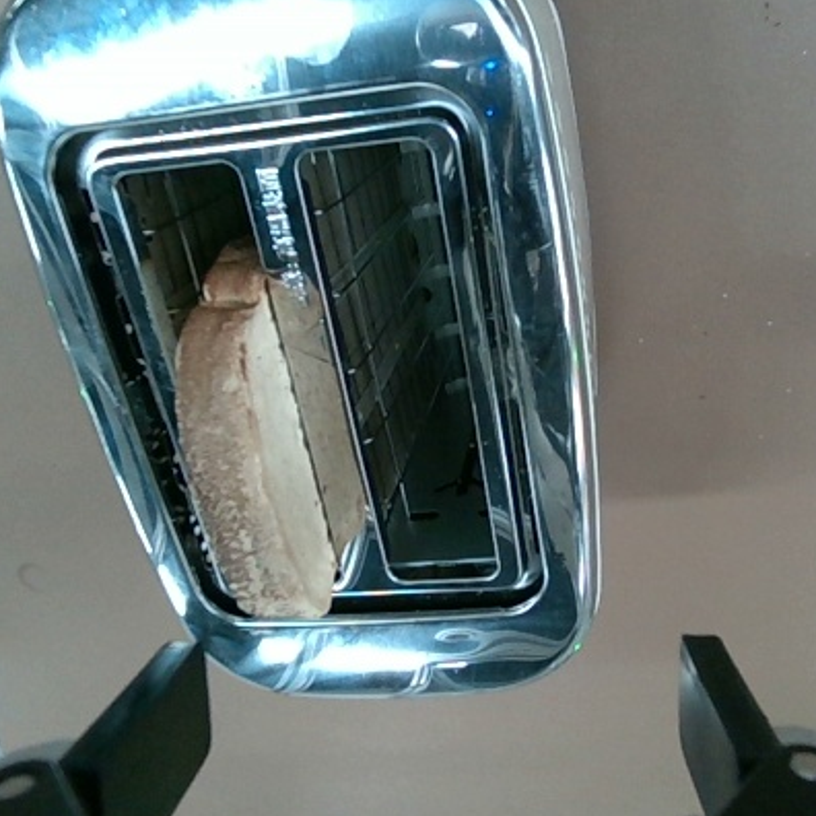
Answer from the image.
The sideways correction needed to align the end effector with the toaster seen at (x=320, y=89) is 1.3 inches to the left.
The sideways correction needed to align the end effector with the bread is 2.0 inches to the left.
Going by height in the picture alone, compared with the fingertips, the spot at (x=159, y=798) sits lower.
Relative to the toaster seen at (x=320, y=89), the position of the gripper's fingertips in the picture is lower.
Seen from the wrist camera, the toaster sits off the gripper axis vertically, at 4.9 inches up.
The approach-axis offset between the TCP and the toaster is 1.7 inches.
